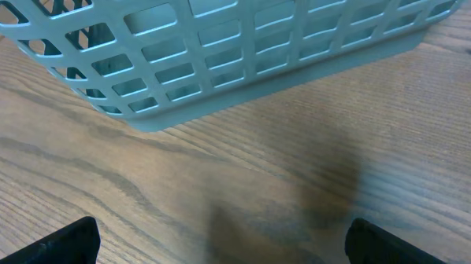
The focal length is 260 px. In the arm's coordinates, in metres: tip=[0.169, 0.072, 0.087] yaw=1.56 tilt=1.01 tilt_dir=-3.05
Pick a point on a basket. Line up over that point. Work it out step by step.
Basket: pixel (165, 60)
Going straight down, the gripper lands at: (241, 262)
Offset right in the picture ≈ -0.036 m
Offset up in the picture ≈ 0.108 m
Picture right, in the arm's axes = (cos(yaw), sin(yaw)) = (cos(1.56), sin(1.56)) = (0.011, 1.000)
Picture up, in the arm's axes = (-sin(yaw), cos(yaw)) = (-1.000, 0.011)
Move = offset right * picture right + offset up * picture up = -0.036 * (0.011, 1.000) + 0.108 * (-1.000, 0.011) = (-0.108, -0.035) m
New position = tip + move = (0.169, 0.072) + (-0.108, -0.035) = (0.061, 0.037) m
Length of the move = sqrt((-0.108)^2 + (-0.035)^2) = 0.114 m
Lined up to begin with (within 0.02 m)? 0.114 >= 0.02, so no
